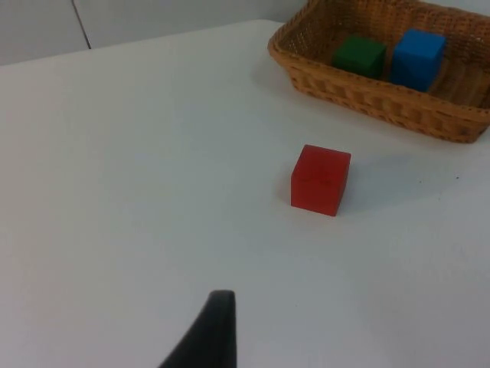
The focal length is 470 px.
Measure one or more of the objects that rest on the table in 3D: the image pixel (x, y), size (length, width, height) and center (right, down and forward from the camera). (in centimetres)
red cube: [318, 177], [5.2, 4.8, 5.1], [8.0, -0.1, 49.0] cm

